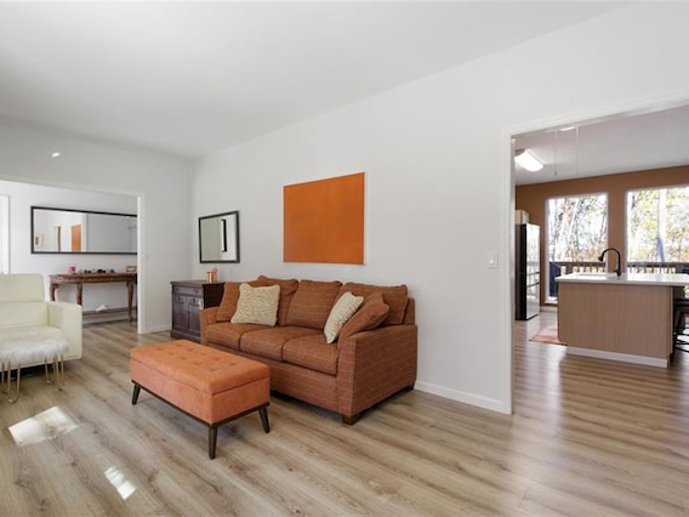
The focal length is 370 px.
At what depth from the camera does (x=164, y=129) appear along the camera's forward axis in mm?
4390

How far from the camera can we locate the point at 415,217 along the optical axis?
3228 millimetres

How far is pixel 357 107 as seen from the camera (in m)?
3.65

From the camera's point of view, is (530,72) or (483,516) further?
(530,72)

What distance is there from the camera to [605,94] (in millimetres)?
2386

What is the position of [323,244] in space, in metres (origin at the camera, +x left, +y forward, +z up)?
(0.23, 3.93, 0.15)

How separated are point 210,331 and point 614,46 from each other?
3818mm

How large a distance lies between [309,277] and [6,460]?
2716 millimetres

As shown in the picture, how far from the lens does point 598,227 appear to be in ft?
23.6

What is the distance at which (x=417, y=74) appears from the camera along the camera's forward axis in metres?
3.11

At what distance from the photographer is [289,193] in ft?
14.0

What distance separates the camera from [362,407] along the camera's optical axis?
101 inches

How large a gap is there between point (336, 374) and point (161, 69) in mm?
2747

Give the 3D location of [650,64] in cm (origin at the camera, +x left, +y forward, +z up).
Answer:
(-181, 224, 114)

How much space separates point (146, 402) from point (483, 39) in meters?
3.69

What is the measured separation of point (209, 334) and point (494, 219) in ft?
9.11

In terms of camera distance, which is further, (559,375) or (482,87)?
(559,375)

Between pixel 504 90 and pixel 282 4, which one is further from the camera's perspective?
pixel 504 90

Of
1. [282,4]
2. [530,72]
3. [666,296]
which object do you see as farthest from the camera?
[666,296]

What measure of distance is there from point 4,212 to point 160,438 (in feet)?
18.0

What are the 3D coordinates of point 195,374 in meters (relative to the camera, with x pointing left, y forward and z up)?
(0.90, 2.22, -0.70)

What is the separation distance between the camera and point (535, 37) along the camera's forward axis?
2604 millimetres

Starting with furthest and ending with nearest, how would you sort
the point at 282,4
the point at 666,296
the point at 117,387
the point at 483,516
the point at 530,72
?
the point at 666,296 → the point at 117,387 → the point at 530,72 → the point at 282,4 → the point at 483,516
